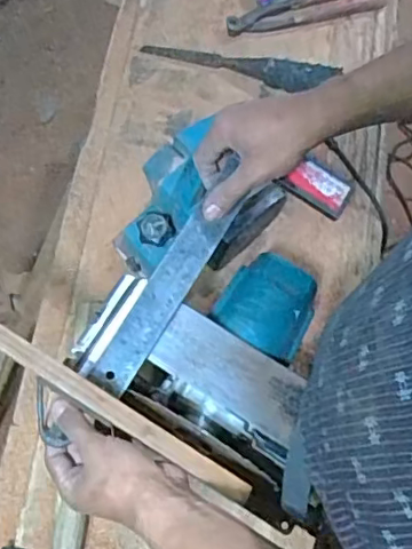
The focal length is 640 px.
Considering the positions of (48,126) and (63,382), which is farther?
(48,126)

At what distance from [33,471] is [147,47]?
612mm

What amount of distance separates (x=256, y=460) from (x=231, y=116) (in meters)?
0.32

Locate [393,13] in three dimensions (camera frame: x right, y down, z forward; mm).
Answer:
(267, -375, 930)

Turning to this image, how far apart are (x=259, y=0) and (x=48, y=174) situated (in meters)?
1.12

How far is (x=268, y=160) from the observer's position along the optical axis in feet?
1.88

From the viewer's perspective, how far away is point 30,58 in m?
2.01

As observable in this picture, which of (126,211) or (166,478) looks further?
(126,211)

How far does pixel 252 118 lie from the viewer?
579mm

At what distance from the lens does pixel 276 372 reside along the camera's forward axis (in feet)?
2.02

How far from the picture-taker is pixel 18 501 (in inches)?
29.51

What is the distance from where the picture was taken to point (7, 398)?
96.4 centimetres

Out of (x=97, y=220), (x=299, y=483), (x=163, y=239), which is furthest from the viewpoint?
(x=97, y=220)

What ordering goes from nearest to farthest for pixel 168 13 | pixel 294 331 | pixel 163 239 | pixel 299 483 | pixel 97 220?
1. pixel 299 483
2. pixel 294 331
3. pixel 163 239
4. pixel 97 220
5. pixel 168 13

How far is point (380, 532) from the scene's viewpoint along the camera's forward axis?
369 millimetres

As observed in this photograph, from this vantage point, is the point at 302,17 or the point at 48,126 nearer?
the point at 302,17

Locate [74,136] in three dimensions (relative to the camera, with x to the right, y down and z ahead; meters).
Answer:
(-0.400, -0.421, 1.915)

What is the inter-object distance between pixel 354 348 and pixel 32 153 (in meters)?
1.67

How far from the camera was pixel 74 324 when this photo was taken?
781mm

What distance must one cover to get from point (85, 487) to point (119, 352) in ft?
0.40

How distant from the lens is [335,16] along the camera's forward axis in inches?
36.81

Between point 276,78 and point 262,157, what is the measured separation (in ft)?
1.21

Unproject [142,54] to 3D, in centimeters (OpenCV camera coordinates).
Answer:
(-9.5, -32.7, 93.6)
